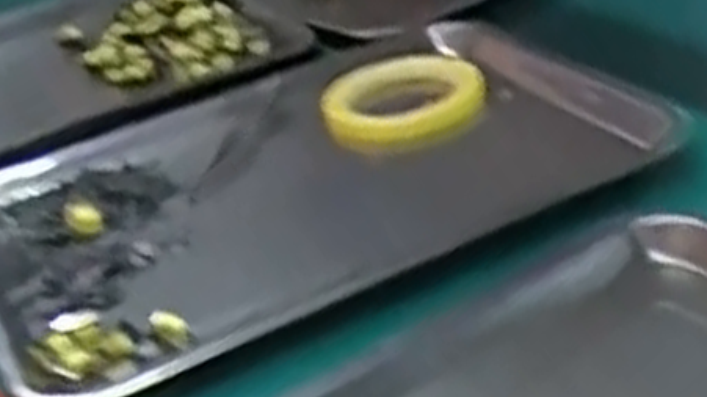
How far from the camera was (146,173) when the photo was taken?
2.713 feet

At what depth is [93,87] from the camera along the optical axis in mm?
970

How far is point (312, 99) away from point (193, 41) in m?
0.155

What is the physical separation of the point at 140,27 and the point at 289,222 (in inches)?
11.21

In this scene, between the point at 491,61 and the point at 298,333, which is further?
the point at 491,61

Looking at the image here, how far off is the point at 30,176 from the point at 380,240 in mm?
234

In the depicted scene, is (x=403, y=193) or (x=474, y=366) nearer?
(x=474, y=366)

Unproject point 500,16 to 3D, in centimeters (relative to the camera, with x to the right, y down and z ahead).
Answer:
(10.9, -13.4, 92.2)

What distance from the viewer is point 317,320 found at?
60.3cm

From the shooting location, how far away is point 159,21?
0.968m

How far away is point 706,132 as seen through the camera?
2.233 ft

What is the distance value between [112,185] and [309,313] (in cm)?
25.0

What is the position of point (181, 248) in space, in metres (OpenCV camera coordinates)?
(-0.097, 0.029, 0.718)

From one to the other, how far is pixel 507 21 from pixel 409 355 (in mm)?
427

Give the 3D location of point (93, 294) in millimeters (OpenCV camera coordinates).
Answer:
(-139, 52, 683)

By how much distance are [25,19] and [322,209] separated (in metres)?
0.417

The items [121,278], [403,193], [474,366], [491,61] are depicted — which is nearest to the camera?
[474,366]

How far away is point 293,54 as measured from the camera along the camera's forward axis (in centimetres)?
89.0

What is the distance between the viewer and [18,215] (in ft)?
2.599

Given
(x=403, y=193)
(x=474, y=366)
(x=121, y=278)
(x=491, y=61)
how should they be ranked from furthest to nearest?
(x=491, y=61) > (x=403, y=193) > (x=121, y=278) > (x=474, y=366)

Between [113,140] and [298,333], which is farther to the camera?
[113,140]

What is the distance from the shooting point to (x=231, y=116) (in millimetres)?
848

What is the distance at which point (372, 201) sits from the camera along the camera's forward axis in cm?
76.0
